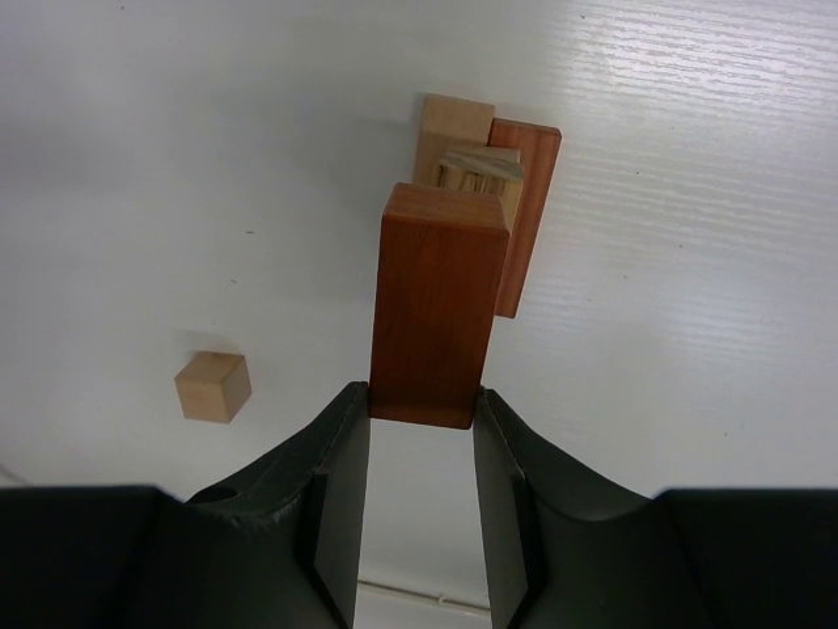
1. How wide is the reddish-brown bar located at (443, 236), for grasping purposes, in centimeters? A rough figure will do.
About 3 centimeters
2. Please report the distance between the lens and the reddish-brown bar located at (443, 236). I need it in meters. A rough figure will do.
About 0.12 meters
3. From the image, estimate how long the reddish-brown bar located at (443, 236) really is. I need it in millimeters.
About 63 millimeters
